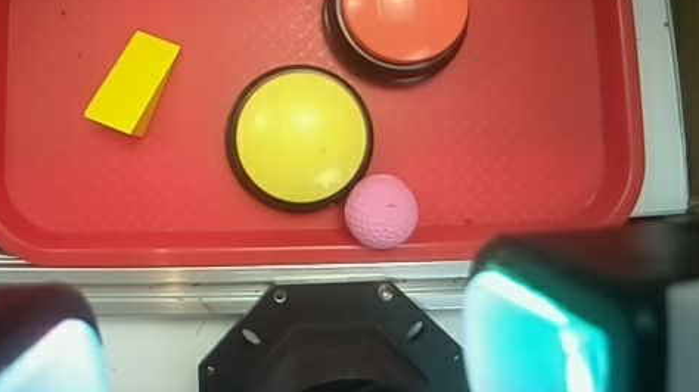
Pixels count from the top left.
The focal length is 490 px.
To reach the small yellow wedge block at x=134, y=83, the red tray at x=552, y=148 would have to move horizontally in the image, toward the left.
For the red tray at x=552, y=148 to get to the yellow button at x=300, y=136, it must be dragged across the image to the left.
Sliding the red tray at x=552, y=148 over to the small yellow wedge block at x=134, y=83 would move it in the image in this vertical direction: up.
